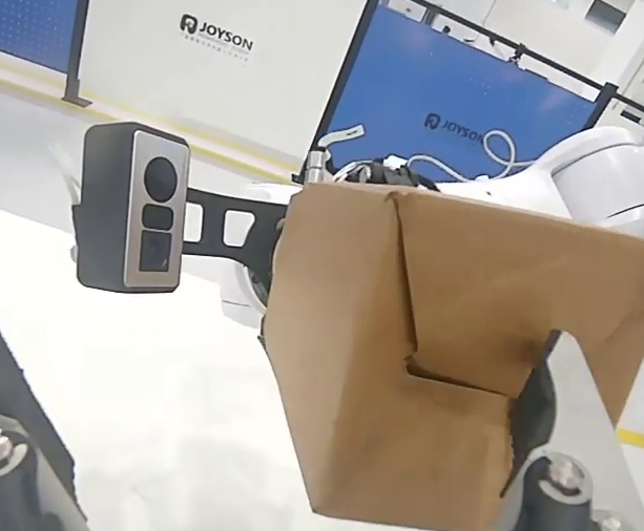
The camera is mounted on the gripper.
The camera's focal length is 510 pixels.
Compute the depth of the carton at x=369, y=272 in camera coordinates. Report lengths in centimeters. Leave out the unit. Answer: 12.0
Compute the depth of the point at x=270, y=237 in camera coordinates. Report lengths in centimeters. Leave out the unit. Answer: 27.8
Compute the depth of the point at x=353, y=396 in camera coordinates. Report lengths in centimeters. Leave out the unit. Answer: 12.3
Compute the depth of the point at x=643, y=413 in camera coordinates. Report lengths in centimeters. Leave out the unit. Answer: 221.1
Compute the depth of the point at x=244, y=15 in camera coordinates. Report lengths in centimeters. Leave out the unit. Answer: 267.0
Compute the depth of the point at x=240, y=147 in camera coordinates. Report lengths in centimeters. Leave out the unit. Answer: 301.9
